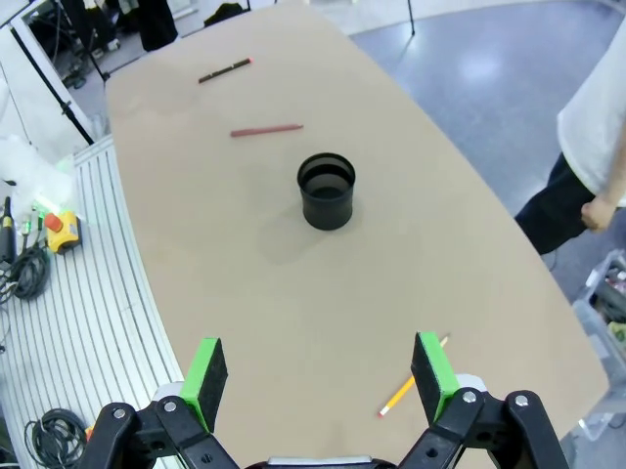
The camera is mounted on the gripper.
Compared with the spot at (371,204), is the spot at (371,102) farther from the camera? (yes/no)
Yes

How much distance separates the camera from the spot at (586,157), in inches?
26.0 in

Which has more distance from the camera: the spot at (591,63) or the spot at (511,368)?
The spot at (591,63)

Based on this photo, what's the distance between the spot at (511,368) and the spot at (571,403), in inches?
5.6 in

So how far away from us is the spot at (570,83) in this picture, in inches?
78.9 in

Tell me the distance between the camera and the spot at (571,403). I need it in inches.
16.8 in

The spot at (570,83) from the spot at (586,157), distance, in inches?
84.3 in

